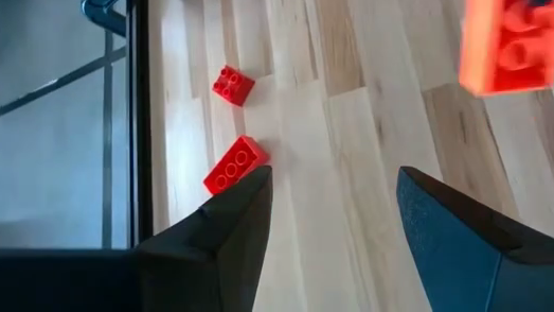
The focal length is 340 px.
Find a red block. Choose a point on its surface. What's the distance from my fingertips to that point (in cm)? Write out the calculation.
Where the fingertips would meet: at (341, 184), depth ≈ 11.0 cm
Red block: at (245, 157), depth ≈ 33.2 cm
Forward = object depth - fingertip depth = 33.2 - 11.0 = 22.2 cm
Right of the fingertips ≈ -7.2 cm
Down from the fingertips ≈ 1.3 cm
Straight-line distance = √(forward² + right² + down²) = √(22.2² + (-7.2)² + 1.3²) = 23.4 cm
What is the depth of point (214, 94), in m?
0.39
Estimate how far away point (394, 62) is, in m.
0.30
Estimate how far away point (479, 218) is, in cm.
7.3
